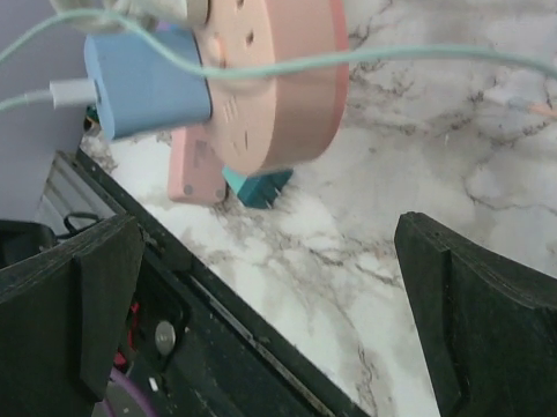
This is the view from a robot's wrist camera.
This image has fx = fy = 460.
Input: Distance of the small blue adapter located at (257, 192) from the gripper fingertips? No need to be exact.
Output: 20 cm
